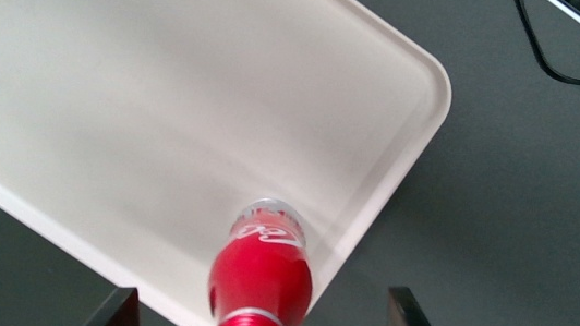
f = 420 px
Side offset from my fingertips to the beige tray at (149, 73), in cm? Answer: Roughly 9.0 centimetres left.
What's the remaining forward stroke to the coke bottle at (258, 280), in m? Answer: The coke bottle at (258, 280): 0.027 metres.
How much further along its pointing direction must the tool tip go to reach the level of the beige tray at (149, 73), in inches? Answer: About 6.5 inches along the axis.
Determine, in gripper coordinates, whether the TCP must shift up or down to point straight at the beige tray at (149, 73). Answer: Move the gripper up.
